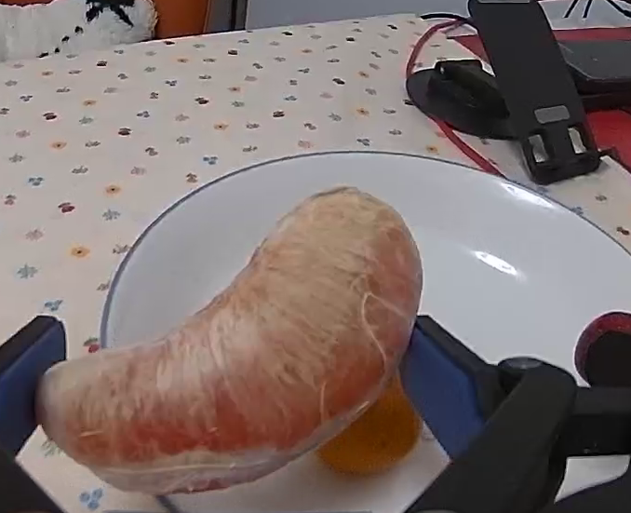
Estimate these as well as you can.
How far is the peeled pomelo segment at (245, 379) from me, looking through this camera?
12.4 centimeters
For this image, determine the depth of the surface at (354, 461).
20.4 centimeters
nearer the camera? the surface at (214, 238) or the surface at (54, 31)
The surface at (214, 238)
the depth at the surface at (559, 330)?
26.5 centimeters
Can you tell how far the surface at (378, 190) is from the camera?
29.1 centimeters
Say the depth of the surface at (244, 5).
181.5 centimeters
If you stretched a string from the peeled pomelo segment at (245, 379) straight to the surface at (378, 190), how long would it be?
17.8 centimeters
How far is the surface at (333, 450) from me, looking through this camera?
20.5 centimeters
